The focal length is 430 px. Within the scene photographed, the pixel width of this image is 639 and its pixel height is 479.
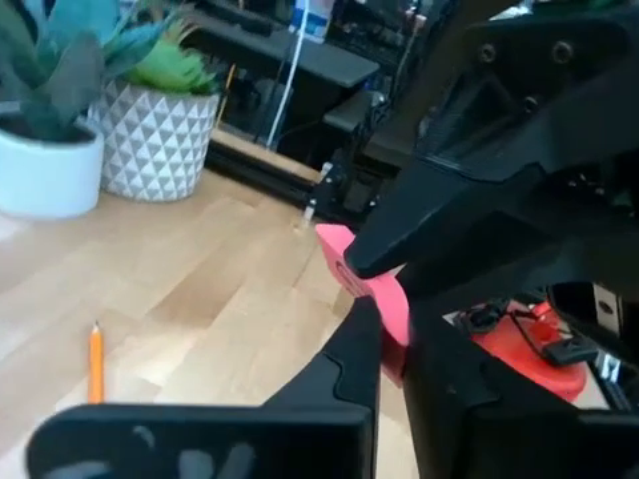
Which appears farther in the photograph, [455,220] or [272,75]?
[272,75]

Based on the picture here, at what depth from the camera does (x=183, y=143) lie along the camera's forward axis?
0.483 metres

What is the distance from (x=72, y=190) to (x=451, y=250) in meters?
0.405

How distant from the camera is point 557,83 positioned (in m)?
0.113

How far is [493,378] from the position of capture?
0.064 meters

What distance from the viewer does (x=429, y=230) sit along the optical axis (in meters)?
0.113

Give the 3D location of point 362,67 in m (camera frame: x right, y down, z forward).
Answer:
(0.118, -0.467, 1.167)

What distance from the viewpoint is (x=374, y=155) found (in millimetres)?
552

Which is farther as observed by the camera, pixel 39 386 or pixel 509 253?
pixel 39 386

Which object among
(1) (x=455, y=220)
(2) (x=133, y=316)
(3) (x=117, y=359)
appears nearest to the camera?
(1) (x=455, y=220)

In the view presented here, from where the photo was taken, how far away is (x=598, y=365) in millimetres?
531

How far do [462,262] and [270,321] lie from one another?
0.987ft

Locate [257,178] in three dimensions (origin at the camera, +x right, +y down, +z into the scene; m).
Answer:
(-0.089, -0.088, 0.632)

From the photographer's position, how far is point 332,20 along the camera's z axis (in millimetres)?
1258

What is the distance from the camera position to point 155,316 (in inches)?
14.17

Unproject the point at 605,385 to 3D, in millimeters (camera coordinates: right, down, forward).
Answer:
(349, 178, 507)

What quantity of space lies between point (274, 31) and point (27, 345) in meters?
0.962

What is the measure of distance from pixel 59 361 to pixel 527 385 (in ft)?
1.041

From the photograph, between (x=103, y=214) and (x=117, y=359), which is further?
(x=103, y=214)

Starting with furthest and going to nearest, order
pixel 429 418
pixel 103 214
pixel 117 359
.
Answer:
pixel 103 214 → pixel 117 359 → pixel 429 418

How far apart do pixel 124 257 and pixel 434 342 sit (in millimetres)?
389

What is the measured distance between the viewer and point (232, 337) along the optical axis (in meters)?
0.369

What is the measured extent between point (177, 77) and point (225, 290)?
224 millimetres
